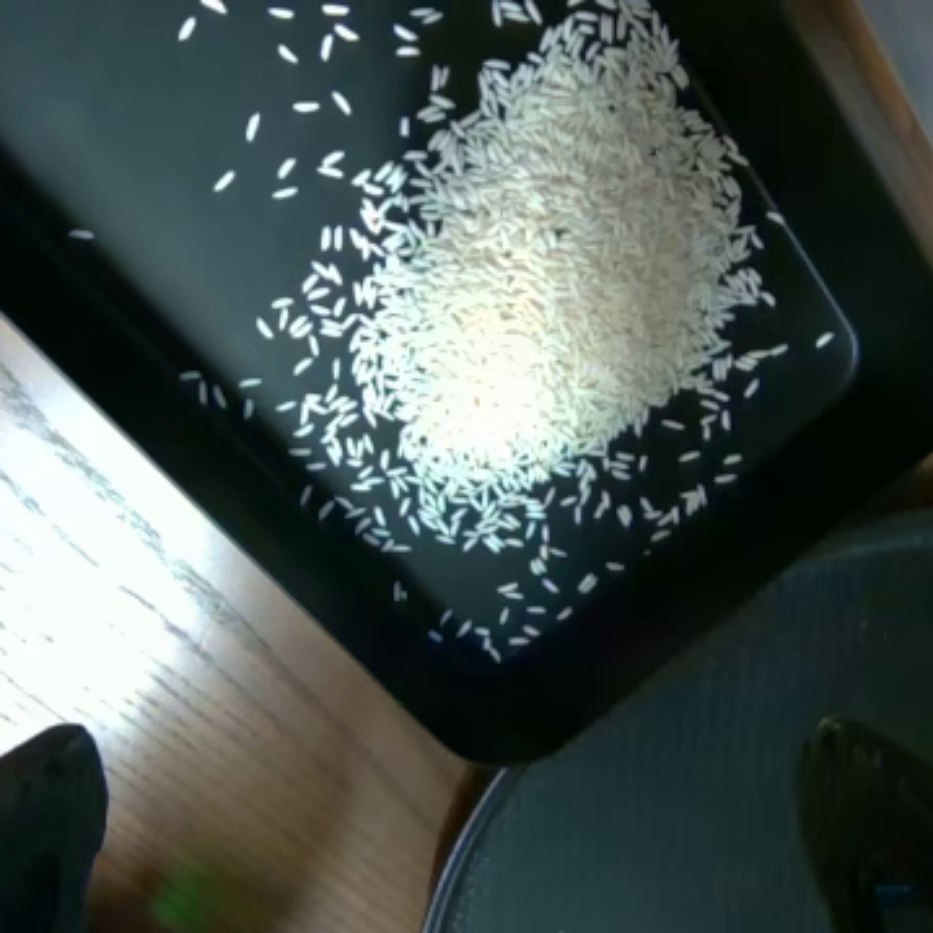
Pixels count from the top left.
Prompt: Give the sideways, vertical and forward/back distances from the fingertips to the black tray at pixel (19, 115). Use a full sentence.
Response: Along the gripper's own axes, the black tray at pixel (19, 115) is offset from the fingertips by 0.11m left, 0.06m up and 0.16m forward.

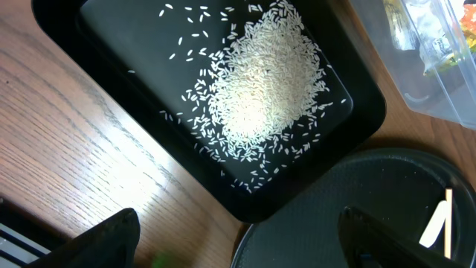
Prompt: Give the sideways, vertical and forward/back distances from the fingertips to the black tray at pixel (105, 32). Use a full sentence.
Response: Along the gripper's own axes, the black tray at pixel (105, 32) is offset from the fingertips by 0.12m left, 0.06m up and 0.16m forward.

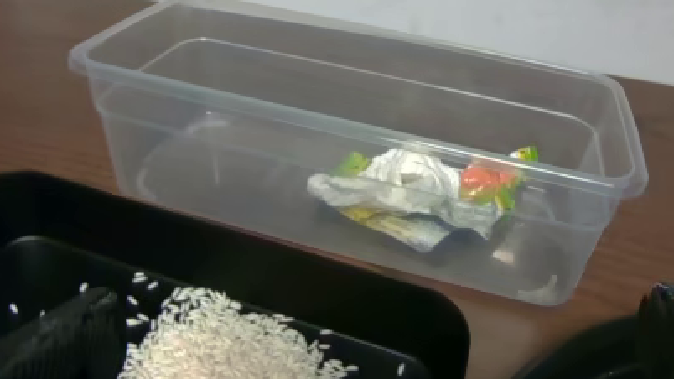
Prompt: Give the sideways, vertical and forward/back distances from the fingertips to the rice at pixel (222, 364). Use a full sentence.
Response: Along the gripper's own axes, the rice at pixel (222, 364) is offset from the fingertips by 0.08m left, 0.15m down and 0.11m forward.

